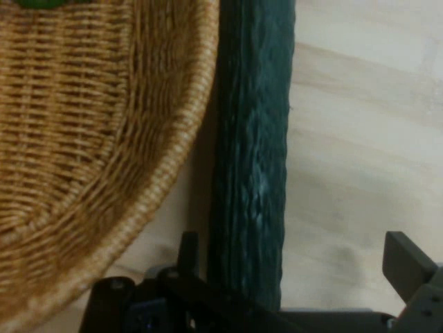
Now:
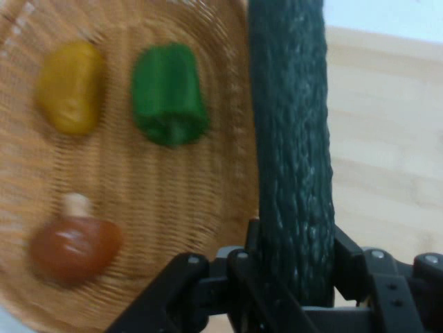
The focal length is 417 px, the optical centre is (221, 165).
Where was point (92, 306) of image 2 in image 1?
out of view
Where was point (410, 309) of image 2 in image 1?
on the gripper
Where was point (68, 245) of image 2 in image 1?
out of view
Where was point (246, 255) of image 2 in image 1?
on the gripper
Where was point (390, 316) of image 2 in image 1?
on the gripper
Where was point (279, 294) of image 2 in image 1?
on the gripper
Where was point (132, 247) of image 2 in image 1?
out of view
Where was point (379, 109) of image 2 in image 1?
out of view
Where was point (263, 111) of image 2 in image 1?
moved
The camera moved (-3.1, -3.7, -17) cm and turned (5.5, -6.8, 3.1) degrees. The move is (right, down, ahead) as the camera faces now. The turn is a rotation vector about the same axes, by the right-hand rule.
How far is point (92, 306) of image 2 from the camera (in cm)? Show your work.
Same point in image 1: out of view, so can't triangulate
Estimated depth ≈ 35.8 cm
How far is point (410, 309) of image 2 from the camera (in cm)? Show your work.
Same point in image 1: it moves with the camera, so can't triangulate
Estimated depth ≈ 9.9 cm
